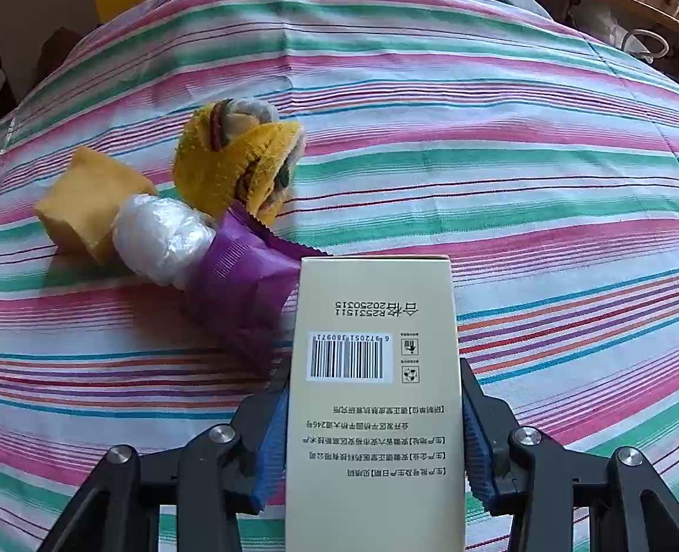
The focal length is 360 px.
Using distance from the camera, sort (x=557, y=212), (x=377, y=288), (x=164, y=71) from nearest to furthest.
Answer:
1. (x=377, y=288)
2. (x=557, y=212)
3. (x=164, y=71)

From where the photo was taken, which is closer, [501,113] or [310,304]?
[310,304]

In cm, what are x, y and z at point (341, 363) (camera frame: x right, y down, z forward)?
(0.0, 2.5, 10.2)

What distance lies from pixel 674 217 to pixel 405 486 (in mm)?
261

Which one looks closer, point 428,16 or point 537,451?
point 537,451

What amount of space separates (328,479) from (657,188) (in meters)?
0.286

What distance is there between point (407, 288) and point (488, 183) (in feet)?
0.382

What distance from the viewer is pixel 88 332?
16.2 centimetres

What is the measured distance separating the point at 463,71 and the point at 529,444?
0.267 metres

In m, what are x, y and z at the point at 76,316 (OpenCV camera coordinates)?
(-0.152, 0.024, 0.166)

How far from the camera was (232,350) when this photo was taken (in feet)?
0.502

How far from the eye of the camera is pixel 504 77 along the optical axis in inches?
9.28

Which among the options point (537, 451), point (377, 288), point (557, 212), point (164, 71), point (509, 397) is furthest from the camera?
point (164, 71)

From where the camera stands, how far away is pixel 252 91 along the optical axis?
233mm

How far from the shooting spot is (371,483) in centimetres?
8.5

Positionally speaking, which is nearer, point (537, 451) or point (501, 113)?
point (537, 451)

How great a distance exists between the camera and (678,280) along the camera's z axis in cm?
15.3

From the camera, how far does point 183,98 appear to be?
0.774 ft

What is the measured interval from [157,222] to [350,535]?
0.143 m

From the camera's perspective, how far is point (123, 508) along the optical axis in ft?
0.176

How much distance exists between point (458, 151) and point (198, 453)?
20.2 centimetres

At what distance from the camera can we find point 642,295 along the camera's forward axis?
0.152 m

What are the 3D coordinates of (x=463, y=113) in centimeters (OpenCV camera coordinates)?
(8.2, -11.1, 21.6)
